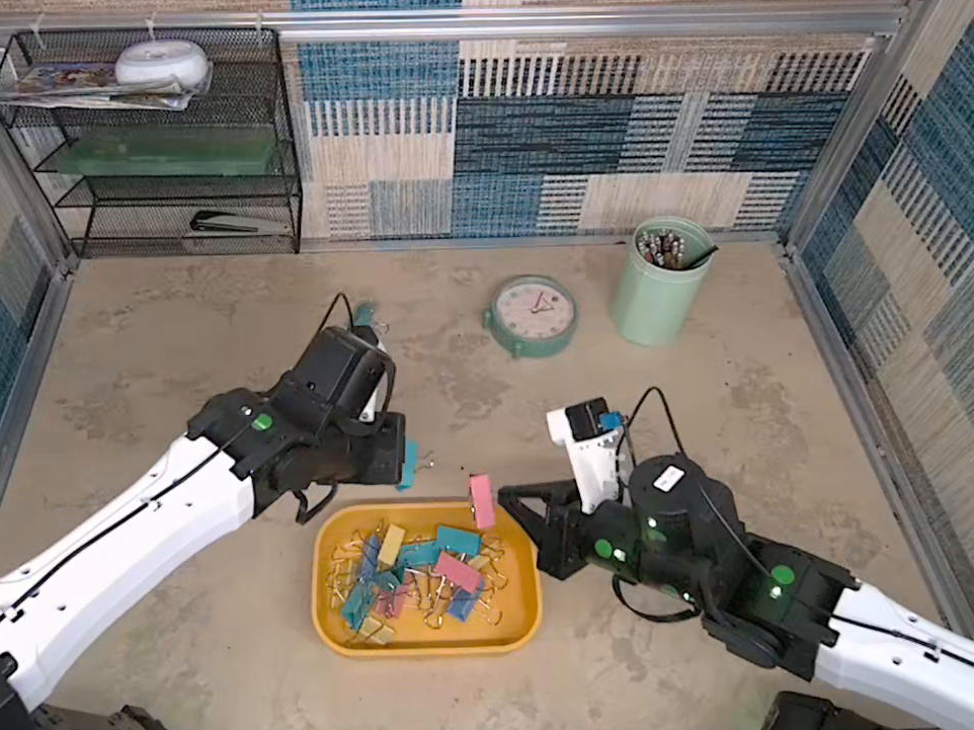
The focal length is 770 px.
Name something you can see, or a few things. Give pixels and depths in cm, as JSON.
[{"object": "black wire mesh shelf", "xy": [180, 139], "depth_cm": 107.4}, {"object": "magazines on shelf", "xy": [50, 85], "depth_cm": 92.8}, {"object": "mint green alarm clock", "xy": [528, 316], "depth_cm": 110.0}, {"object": "white round device", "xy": [160, 61], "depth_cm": 90.8}, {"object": "mint green pen holder", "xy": [654, 305], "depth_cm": 105.3}, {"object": "pens in holder", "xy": [666, 250], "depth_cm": 97.7}]
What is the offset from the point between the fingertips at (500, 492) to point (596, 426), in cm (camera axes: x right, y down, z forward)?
6.9, -7.7, -9.2
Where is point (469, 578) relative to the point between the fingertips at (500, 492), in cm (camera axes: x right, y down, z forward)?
-1.9, 12.4, 12.1
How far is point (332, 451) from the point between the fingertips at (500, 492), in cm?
20.0
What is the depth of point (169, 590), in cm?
89.1
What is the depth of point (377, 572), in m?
0.878
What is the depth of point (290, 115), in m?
1.055
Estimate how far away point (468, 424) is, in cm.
102.7
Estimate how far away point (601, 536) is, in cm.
64.1
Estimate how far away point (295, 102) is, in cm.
106.7
